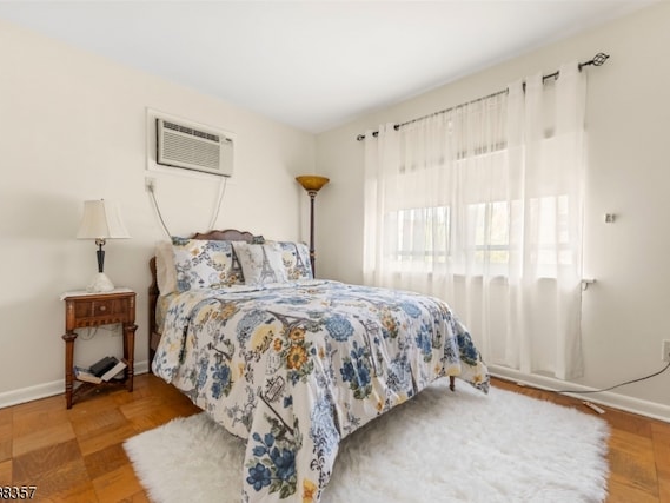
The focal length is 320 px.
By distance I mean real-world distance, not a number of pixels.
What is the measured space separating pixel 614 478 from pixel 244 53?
10.7 feet

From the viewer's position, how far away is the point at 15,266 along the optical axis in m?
2.19

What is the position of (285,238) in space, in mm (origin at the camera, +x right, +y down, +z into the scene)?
(-553, -147, 3719)

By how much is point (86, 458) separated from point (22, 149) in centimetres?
196

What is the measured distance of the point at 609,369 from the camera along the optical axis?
6.51 ft

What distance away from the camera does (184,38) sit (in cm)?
229

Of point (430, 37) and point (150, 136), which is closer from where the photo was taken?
point (430, 37)

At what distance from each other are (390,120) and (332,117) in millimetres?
674

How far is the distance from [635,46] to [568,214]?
1065mm

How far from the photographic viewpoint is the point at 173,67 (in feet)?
8.71

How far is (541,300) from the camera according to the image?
223cm

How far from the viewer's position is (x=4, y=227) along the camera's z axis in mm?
2146

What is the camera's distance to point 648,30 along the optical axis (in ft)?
6.06

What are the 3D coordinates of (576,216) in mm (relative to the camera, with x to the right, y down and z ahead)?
(1572, -229, 2026)

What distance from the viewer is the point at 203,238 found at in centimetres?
293

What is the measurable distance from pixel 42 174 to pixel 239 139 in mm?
1564

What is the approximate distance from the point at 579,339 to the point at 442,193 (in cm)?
145

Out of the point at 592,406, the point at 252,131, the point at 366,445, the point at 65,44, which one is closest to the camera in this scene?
the point at 366,445

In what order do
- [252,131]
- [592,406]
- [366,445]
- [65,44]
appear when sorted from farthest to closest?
1. [252,131]
2. [65,44]
3. [592,406]
4. [366,445]

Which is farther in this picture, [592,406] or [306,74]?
[306,74]

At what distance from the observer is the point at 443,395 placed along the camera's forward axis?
2118mm

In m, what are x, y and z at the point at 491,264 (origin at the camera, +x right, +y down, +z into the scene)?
(1.22, 0.10, 2.45)

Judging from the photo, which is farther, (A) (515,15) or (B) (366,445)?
(A) (515,15)
